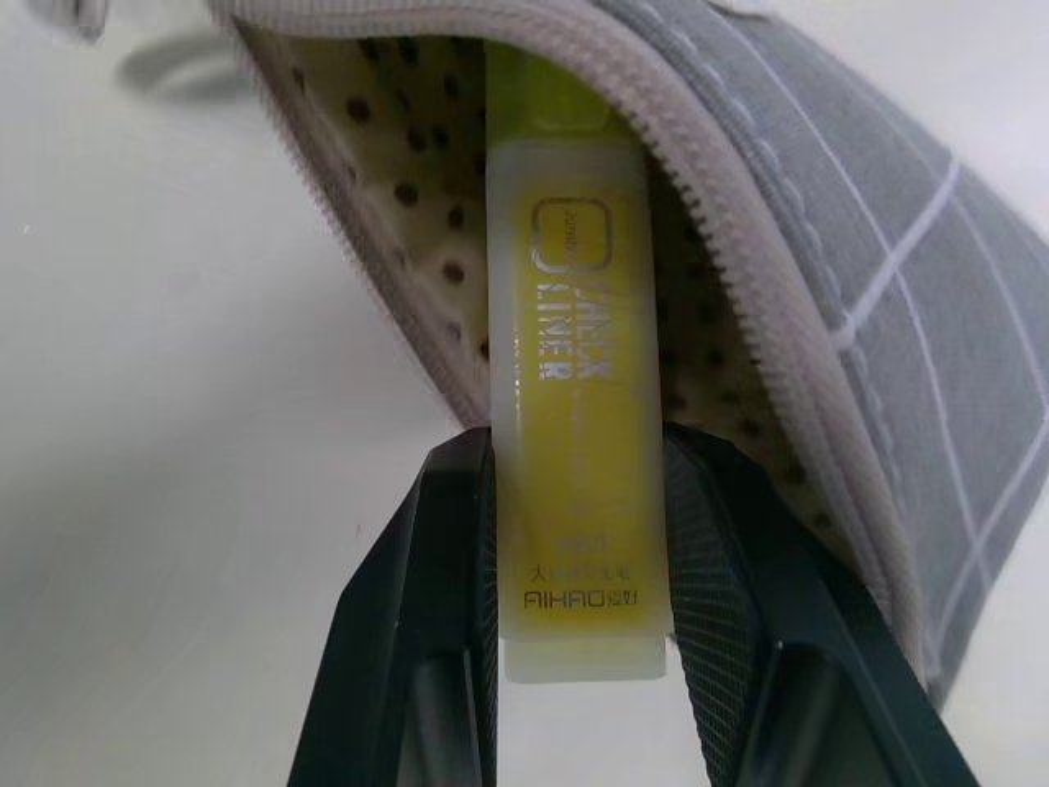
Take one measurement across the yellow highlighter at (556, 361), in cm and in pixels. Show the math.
Actual size ~ 2.3 cm
Endpoints: (491, 364), (658, 358)
Apparent size = sqrt((658 - 491)**2 + (364 - 358)**2) = 167 px
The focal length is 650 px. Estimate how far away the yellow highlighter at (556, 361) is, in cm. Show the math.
Depth = focal length * actual size / apparent size = 650 * 2.3 / 167 = 9.0 cm
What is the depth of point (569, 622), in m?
0.088
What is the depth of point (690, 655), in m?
0.080
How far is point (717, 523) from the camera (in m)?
0.070
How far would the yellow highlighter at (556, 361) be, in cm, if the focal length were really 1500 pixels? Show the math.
Depth = focal length * actual size / apparent size = 1500 * 2.3 / 167 = 20.7 cm
